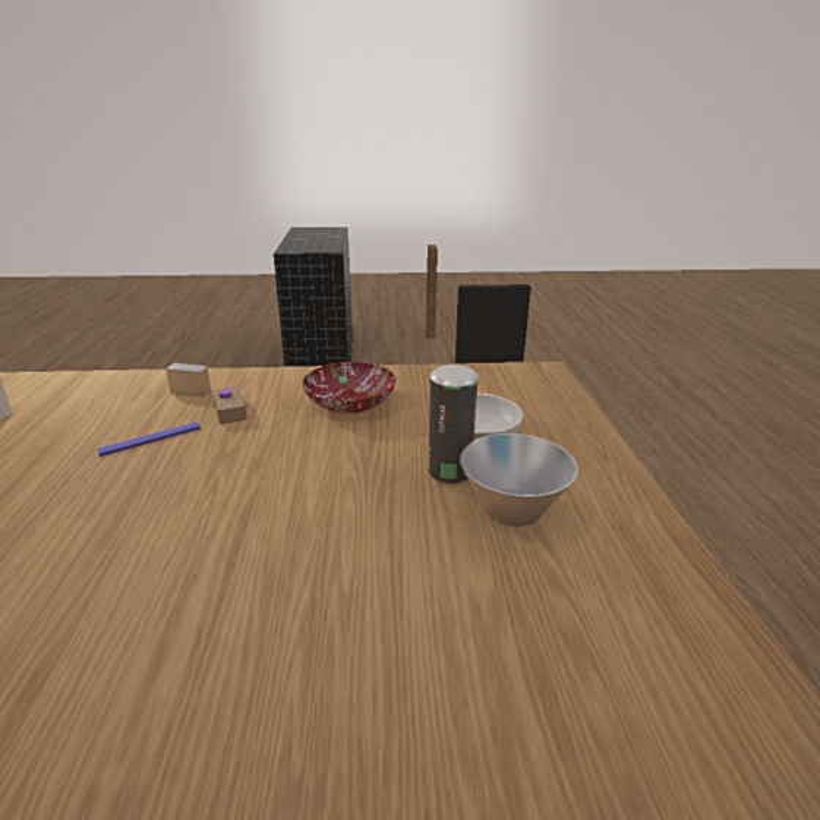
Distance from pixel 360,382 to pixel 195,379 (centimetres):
25 cm
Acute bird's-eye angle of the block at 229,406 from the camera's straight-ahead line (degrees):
23 deg
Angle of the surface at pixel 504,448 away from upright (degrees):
26 deg
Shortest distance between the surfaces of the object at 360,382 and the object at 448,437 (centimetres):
14 cm
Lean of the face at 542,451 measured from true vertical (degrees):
26 deg
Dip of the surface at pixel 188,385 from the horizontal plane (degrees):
90 deg
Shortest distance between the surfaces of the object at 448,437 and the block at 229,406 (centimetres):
28 cm
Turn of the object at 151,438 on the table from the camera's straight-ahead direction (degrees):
55 deg
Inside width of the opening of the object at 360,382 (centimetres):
14 cm
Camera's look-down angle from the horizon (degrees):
27 deg
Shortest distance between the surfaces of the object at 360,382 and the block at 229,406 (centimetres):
8 cm
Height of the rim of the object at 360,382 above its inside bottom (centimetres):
3 cm
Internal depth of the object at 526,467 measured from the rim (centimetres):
6 cm
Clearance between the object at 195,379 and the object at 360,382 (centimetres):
15 cm
